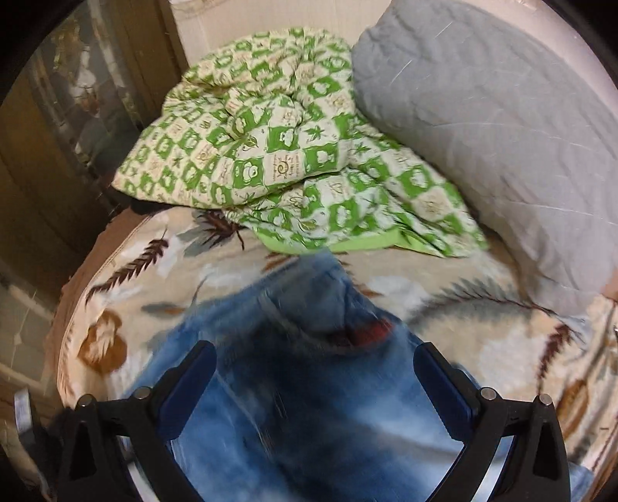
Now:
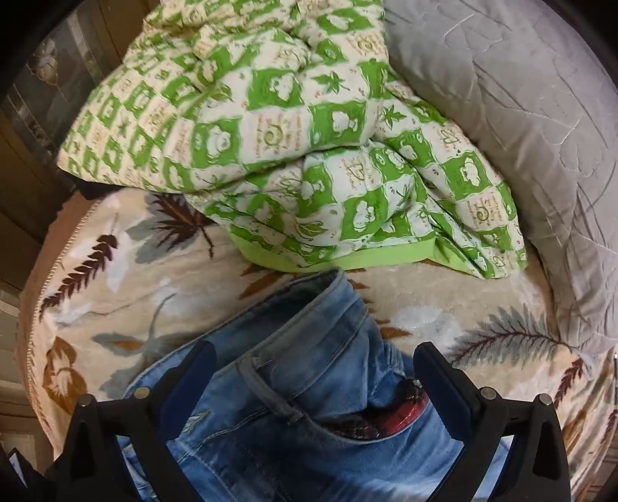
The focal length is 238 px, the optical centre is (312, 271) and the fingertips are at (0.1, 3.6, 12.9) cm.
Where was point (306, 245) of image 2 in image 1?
[306, 237]
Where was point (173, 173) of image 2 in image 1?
[218, 192]
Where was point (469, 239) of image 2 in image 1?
[429, 230]
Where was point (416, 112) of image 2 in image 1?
[379, 144]
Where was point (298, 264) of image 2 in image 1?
[301, 250]
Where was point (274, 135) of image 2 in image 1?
[283, 167]
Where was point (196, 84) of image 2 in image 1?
[230, 133]
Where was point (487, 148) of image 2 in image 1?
[430, 159]
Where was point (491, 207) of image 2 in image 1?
[437, 200]
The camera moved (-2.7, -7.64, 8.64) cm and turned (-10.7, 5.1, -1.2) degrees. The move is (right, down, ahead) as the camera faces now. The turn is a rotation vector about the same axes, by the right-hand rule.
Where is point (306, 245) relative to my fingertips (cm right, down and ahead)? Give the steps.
Same point in image 1: (306, 237)
Lens distortion: small
Without the rotation = (306, 237) rotated by (10.7, -5.1, 1.2) degrees = (285, 189)
Parallax in y = 189 - 245 = -56 px
Pixels from centre = 189 - 271 = -82 px
Depth = (focal length · move down - pixels from centre · move ahead) / parallax = (238 · (-7.64) - (-82) · 8.64) / (-56) = (-1818.32 - (-708.48)) / (-56) = -1109.84 / (-56) = 19.8 cm
Right of the camera = (x - centre x) · depth / focal length = (306 - 312) · 19.8 / 238 = -0.5 cm
Down from the camera = (y - centre y) · depth / focal length = (245 - 271) · 19.8 / 238 = -2.2 cm
Offset = (right, down, depth) - fingertips = (-0.5, -2.2, 19.8) - (0.1, 3.6, 12.9) = (-0.6, -5.8, 6.9) cm
Between the fingers? no
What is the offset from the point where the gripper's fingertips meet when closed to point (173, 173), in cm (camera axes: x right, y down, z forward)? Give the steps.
Same point in image 1: (218, 192)
Lens distortion: too large to triangulate
Depth ≈ 17.7 cm
Right of the camera ≈ -12.9 cm
Down from the camera ≈ -9.1 cm
Offset = (right, down, depth) - fingertips = (-12.9, -9.1, 17.7) - (0.1, 3.6, 12.9) = (-13.0, -12.7, 4.8) cm
Between the fingers? no
